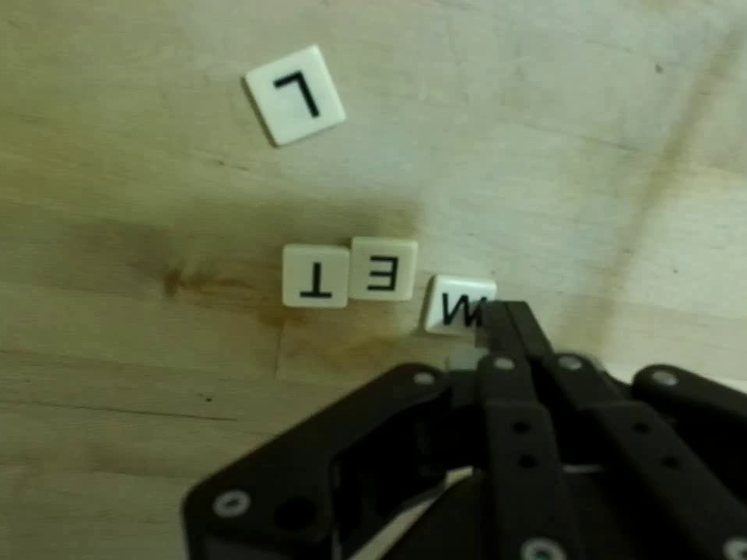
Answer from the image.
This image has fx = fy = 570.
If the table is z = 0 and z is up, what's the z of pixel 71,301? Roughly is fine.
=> about 0 mm
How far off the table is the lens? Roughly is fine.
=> about 148 mm
